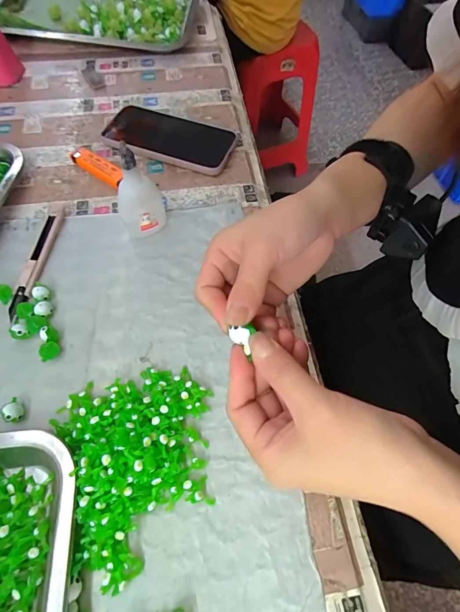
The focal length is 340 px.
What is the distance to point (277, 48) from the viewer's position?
1.11 m

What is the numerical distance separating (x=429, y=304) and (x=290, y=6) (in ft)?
3.65

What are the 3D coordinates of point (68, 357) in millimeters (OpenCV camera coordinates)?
(-141, 45, 298)

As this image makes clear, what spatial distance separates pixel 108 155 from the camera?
0.43 metres

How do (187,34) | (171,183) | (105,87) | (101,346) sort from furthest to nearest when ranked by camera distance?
(187,34) → (105,87) → (171,183) → (101,346)

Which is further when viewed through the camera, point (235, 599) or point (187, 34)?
point (187, 34)

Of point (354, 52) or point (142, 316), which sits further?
point (354, 52)

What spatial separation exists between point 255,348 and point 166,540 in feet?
0.51

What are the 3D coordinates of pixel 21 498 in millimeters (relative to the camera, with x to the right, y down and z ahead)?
(-148, 137, 241)

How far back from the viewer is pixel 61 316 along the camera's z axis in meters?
0.32

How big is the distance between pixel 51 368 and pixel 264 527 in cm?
21.2

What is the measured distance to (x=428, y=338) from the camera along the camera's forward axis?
0.950 ft

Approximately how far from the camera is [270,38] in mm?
1041

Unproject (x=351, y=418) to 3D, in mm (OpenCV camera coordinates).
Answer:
(57, 53, 159)

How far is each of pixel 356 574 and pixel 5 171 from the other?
20.35 inches

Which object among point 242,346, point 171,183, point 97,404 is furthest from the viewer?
point 171,183

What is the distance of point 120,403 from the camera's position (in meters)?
0.27

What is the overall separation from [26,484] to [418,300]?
13.29 inches

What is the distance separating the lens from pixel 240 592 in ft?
0.73

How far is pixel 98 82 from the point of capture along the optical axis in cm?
50.4

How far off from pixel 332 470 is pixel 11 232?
38.7 centimetres

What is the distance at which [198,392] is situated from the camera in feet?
0.90

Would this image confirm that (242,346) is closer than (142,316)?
Yes
